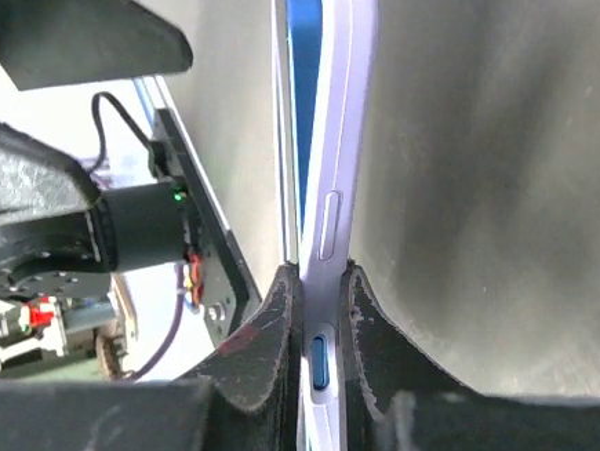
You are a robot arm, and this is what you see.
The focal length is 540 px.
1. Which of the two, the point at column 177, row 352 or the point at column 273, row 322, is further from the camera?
The point at column 177, row 352, I'd say.
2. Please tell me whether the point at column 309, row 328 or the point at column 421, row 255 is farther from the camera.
It's the point at column 421, row 255.
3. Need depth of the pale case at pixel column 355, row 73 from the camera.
It's 0.110 m away.
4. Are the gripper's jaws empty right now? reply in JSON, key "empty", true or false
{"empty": false}
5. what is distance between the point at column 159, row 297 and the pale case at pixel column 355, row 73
They're about 0.557 m apart.
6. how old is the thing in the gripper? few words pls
Can't tell from a photo.
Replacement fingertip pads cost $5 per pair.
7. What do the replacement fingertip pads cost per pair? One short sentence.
They cost $5 per pair.
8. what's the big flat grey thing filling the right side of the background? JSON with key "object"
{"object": "work surface"}
